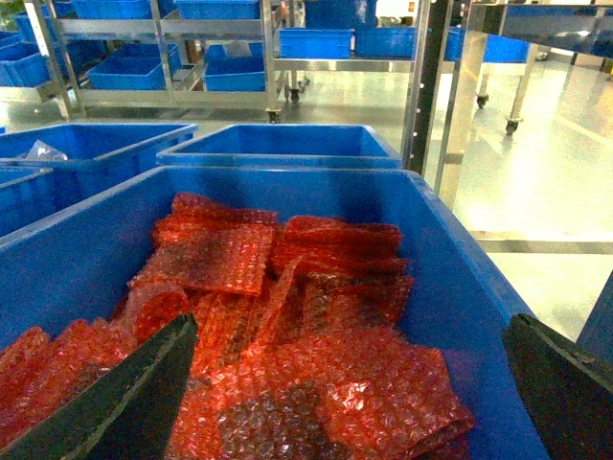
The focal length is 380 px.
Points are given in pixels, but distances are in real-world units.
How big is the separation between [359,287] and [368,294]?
0.039 ft

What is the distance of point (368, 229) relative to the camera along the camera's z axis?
1.462 feet

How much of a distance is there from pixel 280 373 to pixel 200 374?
0.195 feet

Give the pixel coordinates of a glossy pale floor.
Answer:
(536,163)

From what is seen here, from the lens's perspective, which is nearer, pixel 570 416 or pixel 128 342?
pixel 570 416

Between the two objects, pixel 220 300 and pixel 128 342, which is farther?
pixel 220 300

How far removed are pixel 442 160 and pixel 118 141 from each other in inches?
30.69

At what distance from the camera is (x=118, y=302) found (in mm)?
396

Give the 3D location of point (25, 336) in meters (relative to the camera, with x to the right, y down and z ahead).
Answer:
(-0.204, 0.070, 0.272)

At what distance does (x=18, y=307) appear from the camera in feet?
0.915

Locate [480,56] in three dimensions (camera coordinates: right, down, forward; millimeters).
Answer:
(304, -331, 691)

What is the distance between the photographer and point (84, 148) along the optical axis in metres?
0.980

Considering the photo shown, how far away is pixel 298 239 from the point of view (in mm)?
434

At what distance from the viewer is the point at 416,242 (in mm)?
398

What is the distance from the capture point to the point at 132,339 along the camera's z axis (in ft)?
0.965

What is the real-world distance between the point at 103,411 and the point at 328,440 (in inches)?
6.82

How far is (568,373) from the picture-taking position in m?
0.080

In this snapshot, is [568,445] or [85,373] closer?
[568,445]
